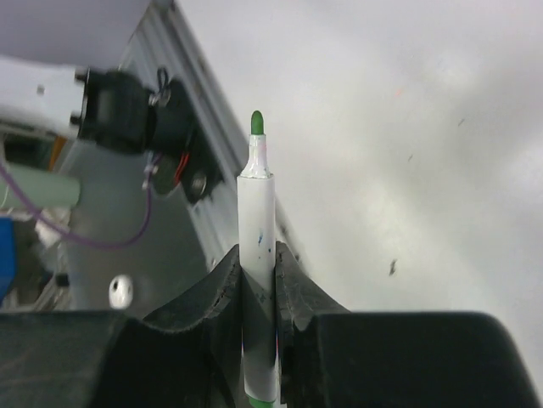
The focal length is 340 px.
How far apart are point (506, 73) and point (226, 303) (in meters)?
0.26

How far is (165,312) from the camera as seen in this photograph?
0.07 m

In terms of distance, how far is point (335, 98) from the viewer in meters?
0.32

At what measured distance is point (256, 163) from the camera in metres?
0.11

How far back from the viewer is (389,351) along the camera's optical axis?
0.103 ft

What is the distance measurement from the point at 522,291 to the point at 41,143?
9.238ft

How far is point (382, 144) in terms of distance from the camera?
0.29m

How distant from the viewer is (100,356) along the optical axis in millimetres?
32

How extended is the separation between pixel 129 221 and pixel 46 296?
0.38 m

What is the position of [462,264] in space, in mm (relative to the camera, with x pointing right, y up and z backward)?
(137, -42, -239)

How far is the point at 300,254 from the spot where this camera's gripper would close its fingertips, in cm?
18.7

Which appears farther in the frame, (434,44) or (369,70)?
(369,70)

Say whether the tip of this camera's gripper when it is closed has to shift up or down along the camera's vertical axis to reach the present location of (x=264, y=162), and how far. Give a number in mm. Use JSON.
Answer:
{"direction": "up", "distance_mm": 33}

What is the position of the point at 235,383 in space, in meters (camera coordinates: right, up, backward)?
(-0.011, -0.050, -0.094)

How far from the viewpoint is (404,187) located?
0.893 feet

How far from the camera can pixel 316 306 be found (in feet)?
0.26

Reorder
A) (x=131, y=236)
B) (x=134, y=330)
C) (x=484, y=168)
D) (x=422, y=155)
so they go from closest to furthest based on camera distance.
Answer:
(x=134, y=330), (x=484, y=168), (x=422, y=155), (x=131, y=236)

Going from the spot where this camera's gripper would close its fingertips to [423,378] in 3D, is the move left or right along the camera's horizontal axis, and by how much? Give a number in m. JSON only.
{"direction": "right", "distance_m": 0.019}

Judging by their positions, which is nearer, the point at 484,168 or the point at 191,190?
the point at 484,168

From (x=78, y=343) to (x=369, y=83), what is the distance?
313 millimetres

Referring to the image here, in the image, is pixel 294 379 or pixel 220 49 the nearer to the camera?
pixel 294 379

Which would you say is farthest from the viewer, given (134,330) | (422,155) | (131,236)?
(131,236)

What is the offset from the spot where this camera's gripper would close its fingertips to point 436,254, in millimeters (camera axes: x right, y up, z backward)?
(129, -17, -102)

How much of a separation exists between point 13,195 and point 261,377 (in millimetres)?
678

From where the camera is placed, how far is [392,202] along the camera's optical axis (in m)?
0.28

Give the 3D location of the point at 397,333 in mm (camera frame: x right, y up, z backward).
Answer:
(12, -12, -33)

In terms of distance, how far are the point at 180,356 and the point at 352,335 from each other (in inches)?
1.15
